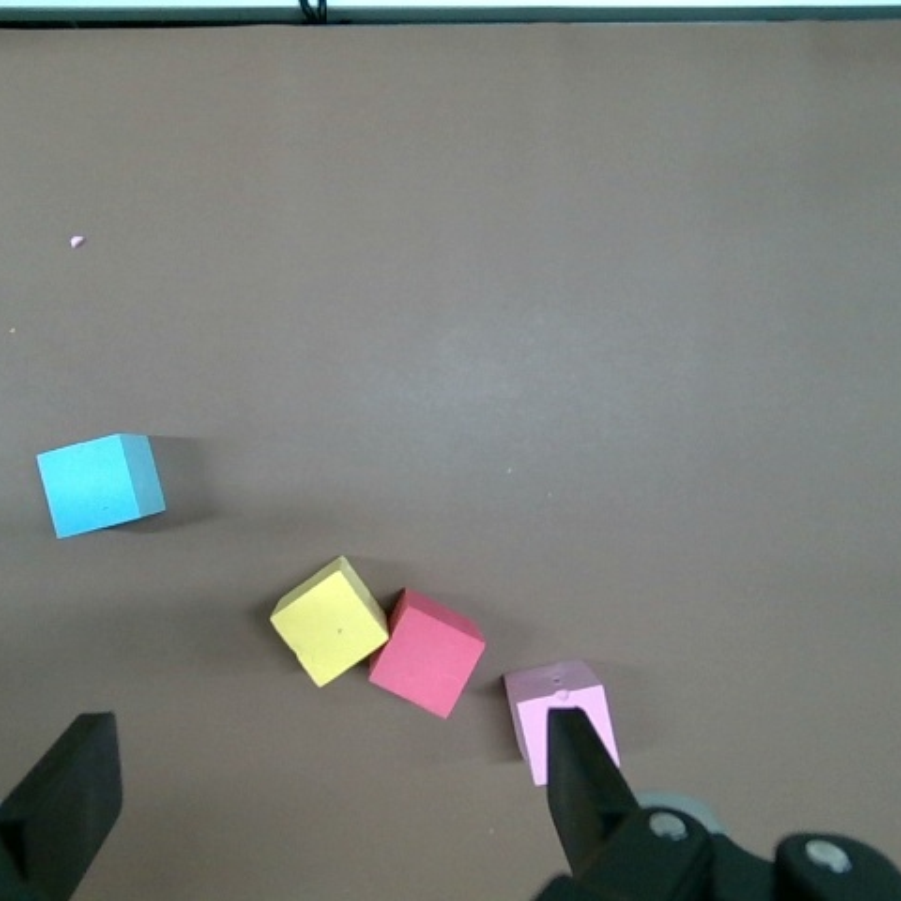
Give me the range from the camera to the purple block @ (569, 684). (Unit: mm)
502 millimeters
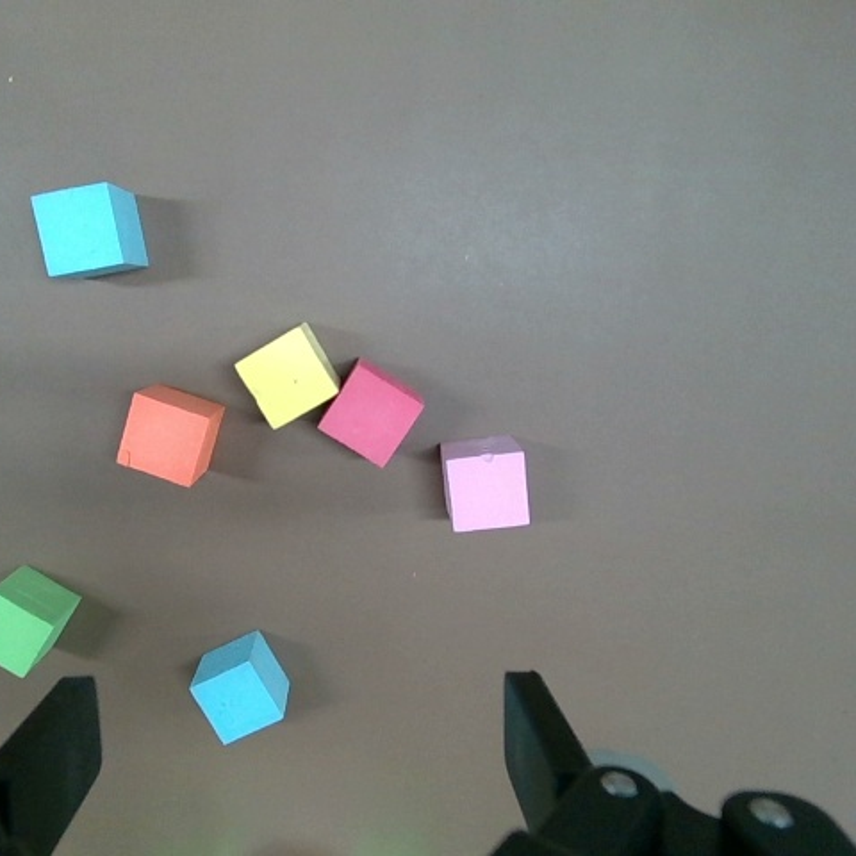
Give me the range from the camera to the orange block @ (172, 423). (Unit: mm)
532 millimeters
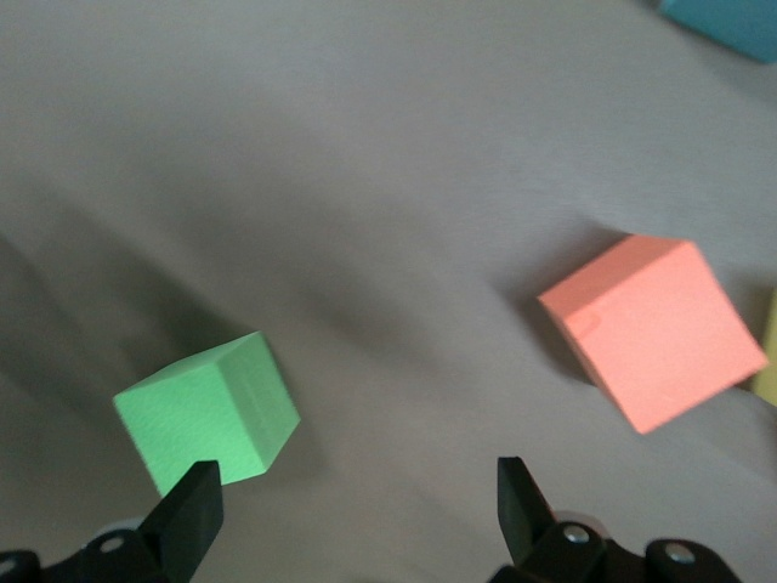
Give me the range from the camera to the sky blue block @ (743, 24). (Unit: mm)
206 millimeters
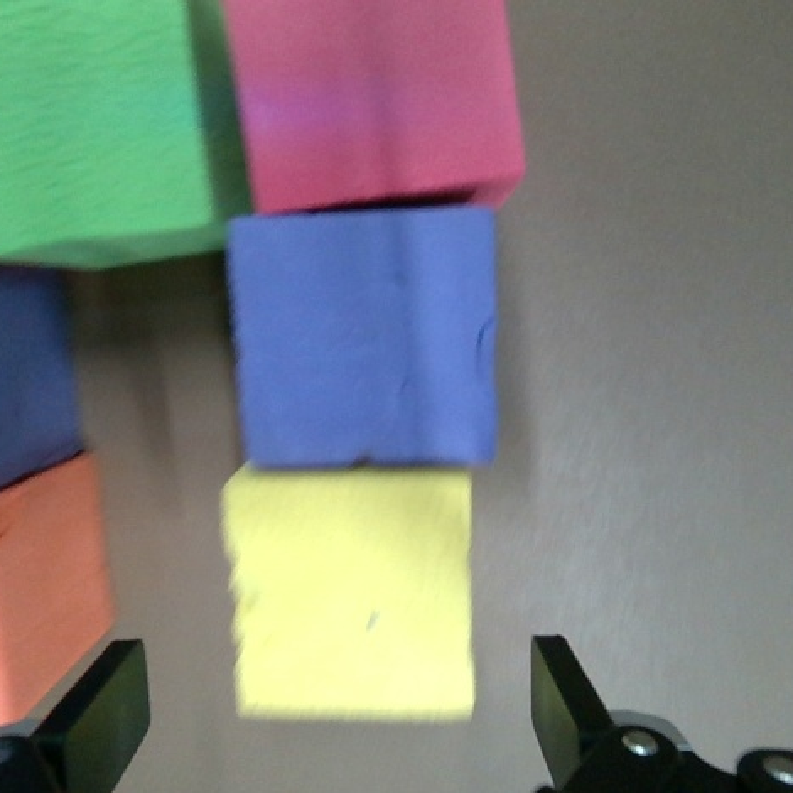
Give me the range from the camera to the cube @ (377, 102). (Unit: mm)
140 millimeters
